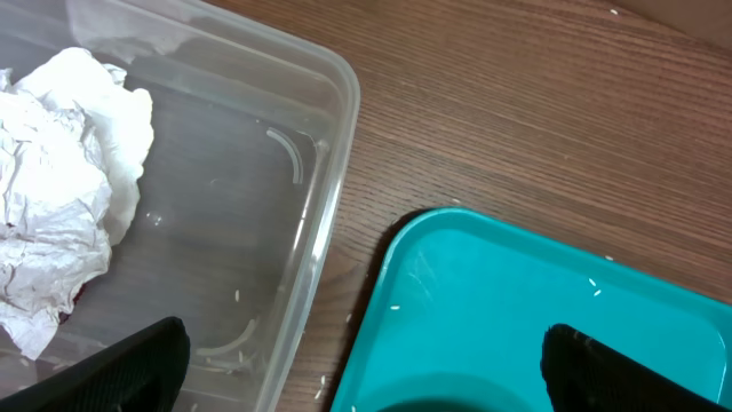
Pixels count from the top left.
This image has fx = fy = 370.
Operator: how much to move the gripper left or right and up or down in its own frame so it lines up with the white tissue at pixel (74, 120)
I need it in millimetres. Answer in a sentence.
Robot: The alignment correction needed for the white tissue at pixel (74, 120) in gripper coordinates is 146 millimetres to the left and 30 millimetres up.
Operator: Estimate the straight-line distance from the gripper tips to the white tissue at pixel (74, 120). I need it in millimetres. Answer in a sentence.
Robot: The straight-line distance between the gripper tips and the white tissue at pixel (74, 120) is 188 millimetres.
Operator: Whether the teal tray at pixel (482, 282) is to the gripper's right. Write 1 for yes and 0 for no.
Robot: 1
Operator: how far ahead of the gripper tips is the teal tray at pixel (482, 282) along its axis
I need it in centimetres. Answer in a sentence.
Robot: Along the gripper's pointing direction, the teal tray at pixel (482, 282) lies ahead of the fingertips by 14.1 centimetres.
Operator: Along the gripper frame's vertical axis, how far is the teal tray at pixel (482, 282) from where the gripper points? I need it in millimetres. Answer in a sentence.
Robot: For the arm to point straight at the teal tray at pixel (482, 282), its up/down shift in the gripper frame is 90 millimetres down.
